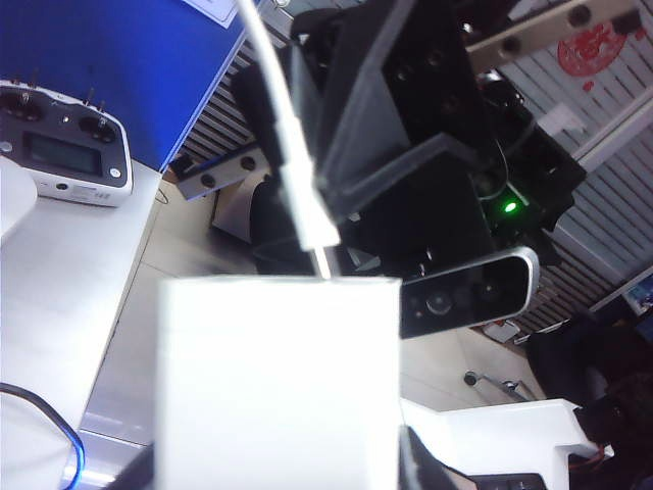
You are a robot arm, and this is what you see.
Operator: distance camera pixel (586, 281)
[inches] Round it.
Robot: 110 inches, roughly.
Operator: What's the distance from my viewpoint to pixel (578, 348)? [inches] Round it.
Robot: 83 inches, roughly.
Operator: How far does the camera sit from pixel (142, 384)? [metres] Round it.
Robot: It's 1.36 metres away.
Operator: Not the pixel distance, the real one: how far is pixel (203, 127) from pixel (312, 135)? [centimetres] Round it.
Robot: ~217 centimetres
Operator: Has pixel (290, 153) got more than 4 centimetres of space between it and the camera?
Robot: yep
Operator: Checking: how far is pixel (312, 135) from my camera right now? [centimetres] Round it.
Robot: 11 centimetres.
